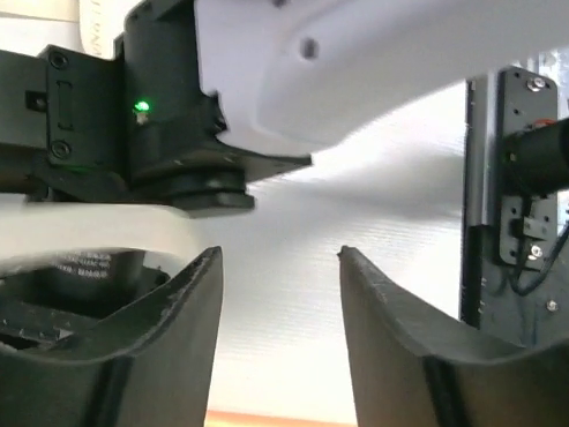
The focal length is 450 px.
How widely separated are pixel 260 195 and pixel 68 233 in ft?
0.556

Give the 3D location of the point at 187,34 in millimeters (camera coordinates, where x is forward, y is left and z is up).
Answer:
(143, 31, 58)

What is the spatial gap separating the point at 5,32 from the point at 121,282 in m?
0.201

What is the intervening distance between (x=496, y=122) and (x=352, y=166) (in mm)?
157

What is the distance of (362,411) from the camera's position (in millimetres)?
110

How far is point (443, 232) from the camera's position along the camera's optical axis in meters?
0.397

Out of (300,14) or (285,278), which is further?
(285,278)

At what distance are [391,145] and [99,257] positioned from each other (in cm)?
26.6

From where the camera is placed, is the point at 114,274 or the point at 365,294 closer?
the point at 365,294

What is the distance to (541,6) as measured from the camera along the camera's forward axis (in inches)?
3.57

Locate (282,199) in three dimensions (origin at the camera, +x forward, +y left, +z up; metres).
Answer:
(0.351, 0.002, 0.012)

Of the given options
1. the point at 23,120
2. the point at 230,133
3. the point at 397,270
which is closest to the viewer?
the point at 230,133

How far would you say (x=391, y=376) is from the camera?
0.262 ft

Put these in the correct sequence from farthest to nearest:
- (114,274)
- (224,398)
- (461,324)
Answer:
(224,398)
(114,274)
(461,324)

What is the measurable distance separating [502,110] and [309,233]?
227 millimetres

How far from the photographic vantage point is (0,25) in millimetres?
297

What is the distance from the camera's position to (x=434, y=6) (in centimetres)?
9.3

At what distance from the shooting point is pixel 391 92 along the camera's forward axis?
4.90 inches

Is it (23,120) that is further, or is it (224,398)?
(224,398)

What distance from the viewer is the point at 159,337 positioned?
7.8cm

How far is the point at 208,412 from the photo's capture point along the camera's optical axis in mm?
304

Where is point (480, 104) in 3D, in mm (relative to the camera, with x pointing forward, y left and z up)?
(425, -187, 105)
